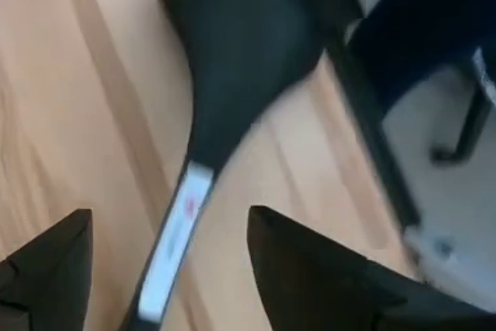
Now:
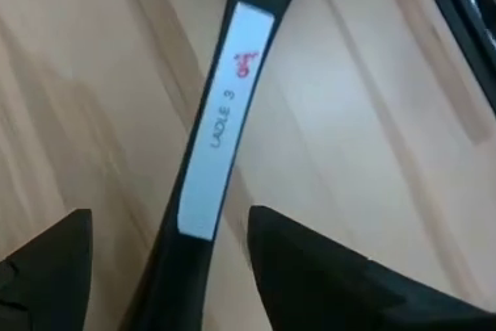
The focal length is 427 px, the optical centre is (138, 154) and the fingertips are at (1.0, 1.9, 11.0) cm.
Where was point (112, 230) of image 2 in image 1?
[99, 305]
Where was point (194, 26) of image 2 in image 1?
[168, 157]
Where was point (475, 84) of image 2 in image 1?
[382, 198]
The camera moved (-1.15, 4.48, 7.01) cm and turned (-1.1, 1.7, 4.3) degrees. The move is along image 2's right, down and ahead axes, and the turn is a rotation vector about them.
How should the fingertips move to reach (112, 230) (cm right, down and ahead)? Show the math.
Match in image 1: (99, 305)
Lens distortion: small
Corrected for the turn = (99, 305) rotated by (1.1, -1.7, -4.3) degrees = (98, 299)
Parallax in y = 299 − 230 = 69 px
Pixels from centre = 299 − 154 = 145 px
Depth = (focal length × move down − pixels from centre × move ahead) ÷ parallax = (427 × 4.48 − 145 × 7.01) ÷ 69 = (1912.96 − 1016.45) ÷ 69 = 896.51 ÷ 69 = 13.0 cm
Right of the camera = (x − centre x) × depth ÷ focal length = (112 − 138) × 13.0 ÷ 427 = -0.8 cm
Down from the camera = (y − centre y) × depth ÷ focal length = (230 − 154) × 13.0 ÷ 427 = 2.3 cm
Offset = (right, down, depth) − fingertips = (-0.8, 2.3, 13.0) − (1.0, 1.9, 11.0) = (-1.8, 0.4, 2.0) cm
Would closing now pinch that exact spot? no
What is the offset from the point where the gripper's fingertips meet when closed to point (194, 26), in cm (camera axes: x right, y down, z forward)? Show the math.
Match in image 1: (168, 157)
Lens distortion: small
Corrected for the turn = (168, 157) rotated by (1.1, -1.7, -4.3) degrees = (155, 147)
Parallax in y = 147 − 26 = 121 px
Pixels from centre = 147 − 154 = -7 px
Depth = (focal length × move down − pixels from centre × move ahead) ÷ parallax = (427 × 4.48 − (-7) × 7.01) ÷ 121 = (1912.96 − (-49.07)) ÷ 121 = 1962.03 ÷ 121 = 16.2 cm
Right of the camera = (x − centre x) × depth ÷ focal length = (194 − 138) × 16.2 ÷ 427 = 2.1 cm
Down from the camera = (y − centre y) × depth ÷ focal length = (26 − 154) × 16.2 ÷ 427 = -4.9 cm
Offset = (right, down, depth) − fingertips = (2.1, -4.9, 16.2) − (1.0, 1.9, 11.0) = (1.1, -6.8, 5.2) cm
Would closing now pinch that exact spot? no
